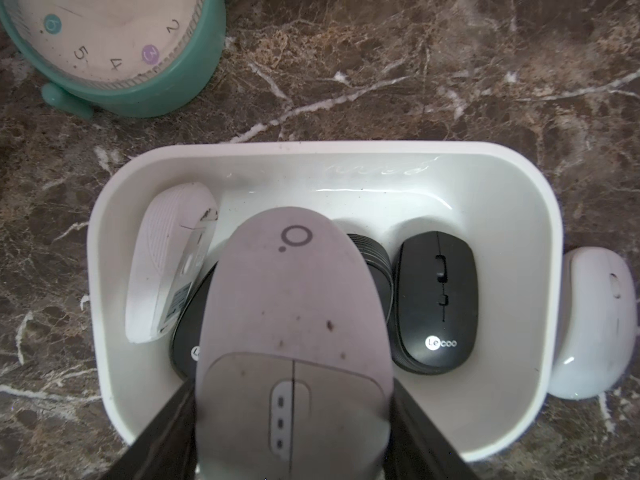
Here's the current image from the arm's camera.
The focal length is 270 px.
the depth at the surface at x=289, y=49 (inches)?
around 7.3 inches
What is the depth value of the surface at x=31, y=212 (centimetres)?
around 17.2 centimetres
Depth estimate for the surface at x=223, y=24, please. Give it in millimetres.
around 170 millimetres
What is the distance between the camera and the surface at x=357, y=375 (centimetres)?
around 8.0 centimetres
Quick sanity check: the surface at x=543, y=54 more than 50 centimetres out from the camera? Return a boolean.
false
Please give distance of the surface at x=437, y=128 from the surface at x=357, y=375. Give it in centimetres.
around 18.4 centimetres
